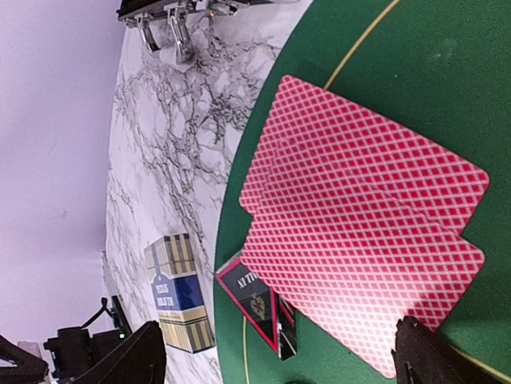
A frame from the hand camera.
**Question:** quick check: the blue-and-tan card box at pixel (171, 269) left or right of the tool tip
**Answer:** Going by the photo, left.

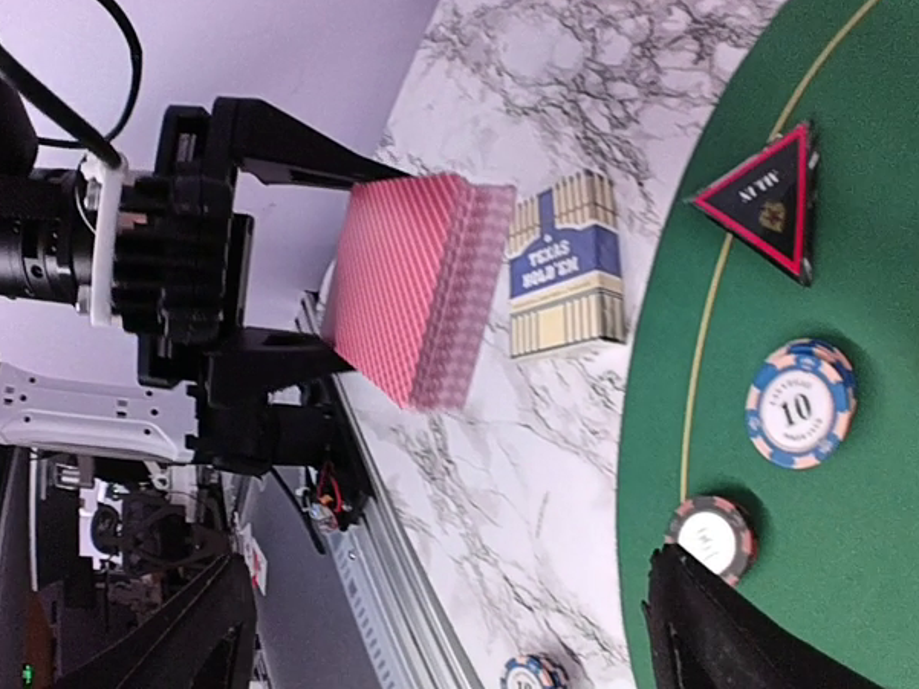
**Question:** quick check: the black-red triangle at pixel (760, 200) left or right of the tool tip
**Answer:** Going by the photo, right.

